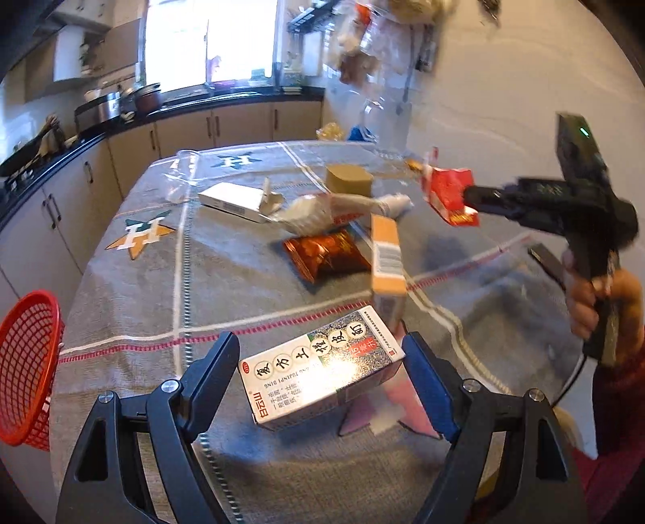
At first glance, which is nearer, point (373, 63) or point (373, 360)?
point (373, 360)

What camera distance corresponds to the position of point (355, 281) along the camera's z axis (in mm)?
228

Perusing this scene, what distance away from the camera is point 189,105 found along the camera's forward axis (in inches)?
42.70

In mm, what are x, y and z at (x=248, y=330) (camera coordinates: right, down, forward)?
(-55, 48, 179)

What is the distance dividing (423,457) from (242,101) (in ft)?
5.427

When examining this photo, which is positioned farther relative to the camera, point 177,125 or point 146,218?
point 177,125

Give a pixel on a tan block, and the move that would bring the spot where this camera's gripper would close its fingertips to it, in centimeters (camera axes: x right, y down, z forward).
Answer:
[348,179], offset (3.9, -16.1, 20.9)

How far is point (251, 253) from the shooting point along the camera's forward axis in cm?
24.5

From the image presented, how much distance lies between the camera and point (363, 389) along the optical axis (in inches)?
4.31

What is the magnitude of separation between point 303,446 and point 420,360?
8.8 cm

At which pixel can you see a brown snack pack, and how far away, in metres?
(326,252), 0.212 metres

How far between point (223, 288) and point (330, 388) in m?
0.145

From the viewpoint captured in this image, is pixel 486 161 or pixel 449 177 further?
pixel 486 161

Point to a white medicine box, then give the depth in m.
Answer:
(319, 371), 0.105 m

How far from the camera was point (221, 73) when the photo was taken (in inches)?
53.01

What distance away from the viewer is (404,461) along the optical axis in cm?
11.0

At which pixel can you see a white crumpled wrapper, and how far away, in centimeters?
(323,210), 22.6 centimeters

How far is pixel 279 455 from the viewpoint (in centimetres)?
11.1

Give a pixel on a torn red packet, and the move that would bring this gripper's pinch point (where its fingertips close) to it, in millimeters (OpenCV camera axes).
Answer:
(447, 190), offset (130, -115, 92)

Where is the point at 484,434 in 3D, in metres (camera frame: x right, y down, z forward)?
(0.046, 0.047, 0.046)

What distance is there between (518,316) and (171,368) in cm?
32.9

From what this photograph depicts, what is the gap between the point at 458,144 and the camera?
1.917ft

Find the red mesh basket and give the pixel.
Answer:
(24, 371)
